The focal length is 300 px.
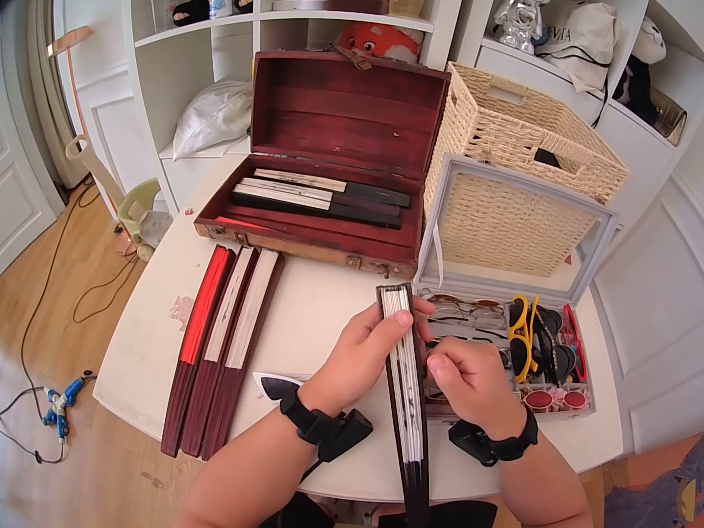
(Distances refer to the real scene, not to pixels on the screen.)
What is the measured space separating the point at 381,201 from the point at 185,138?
55.9 centimetres

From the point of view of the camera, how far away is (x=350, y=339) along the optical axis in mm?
283

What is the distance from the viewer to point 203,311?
0.396 m

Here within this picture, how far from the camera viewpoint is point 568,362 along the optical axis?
1.164ft

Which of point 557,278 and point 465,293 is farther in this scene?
point 557,278

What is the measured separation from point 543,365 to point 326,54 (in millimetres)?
652

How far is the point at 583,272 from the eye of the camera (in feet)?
1.375

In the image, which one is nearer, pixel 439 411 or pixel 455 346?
pixel 455 346

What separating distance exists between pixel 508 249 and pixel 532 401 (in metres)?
0.269

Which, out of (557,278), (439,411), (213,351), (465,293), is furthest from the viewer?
(557,278)

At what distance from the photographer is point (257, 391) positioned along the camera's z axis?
0.352 m

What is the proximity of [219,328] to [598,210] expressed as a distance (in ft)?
1.974

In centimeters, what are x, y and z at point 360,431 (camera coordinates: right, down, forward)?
(0.6, 18.4, 29.7)

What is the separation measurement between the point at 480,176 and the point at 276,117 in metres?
0.479

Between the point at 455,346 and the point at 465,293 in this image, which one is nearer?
the point at 455,346

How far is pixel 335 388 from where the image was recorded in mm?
269

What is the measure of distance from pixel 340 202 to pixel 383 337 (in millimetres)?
356

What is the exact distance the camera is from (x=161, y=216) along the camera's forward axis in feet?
4.092

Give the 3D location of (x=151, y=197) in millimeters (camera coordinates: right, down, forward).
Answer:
(-1024, -345, 1258)

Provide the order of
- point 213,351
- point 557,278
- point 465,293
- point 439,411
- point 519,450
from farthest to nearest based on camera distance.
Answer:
point 557,278, point 465,293, point 213,351, point 439,411, point 519,450

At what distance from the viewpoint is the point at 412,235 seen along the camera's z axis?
21.37 inches

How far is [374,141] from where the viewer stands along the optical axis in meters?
0.611

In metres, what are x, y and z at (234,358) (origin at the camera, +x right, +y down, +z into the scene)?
(-0.159, 0.124, 0.368)
